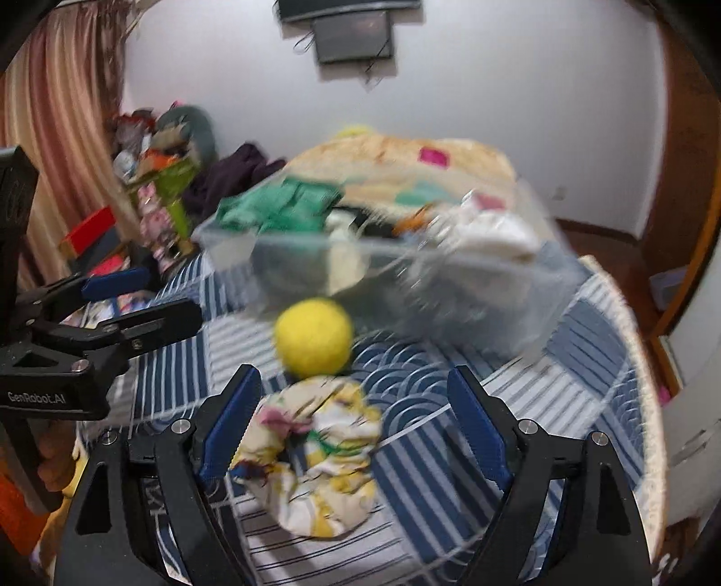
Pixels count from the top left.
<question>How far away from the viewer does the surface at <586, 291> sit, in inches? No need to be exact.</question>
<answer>7</answer>
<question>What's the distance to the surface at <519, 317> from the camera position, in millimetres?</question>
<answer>140</answer>
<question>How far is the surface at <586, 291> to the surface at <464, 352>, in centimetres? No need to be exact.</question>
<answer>14</answer>
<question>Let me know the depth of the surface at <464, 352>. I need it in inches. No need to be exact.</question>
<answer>7</answer>
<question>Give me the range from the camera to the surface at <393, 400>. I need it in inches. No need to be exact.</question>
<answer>6</answer>
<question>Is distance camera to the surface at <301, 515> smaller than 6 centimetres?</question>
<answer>no</answer>
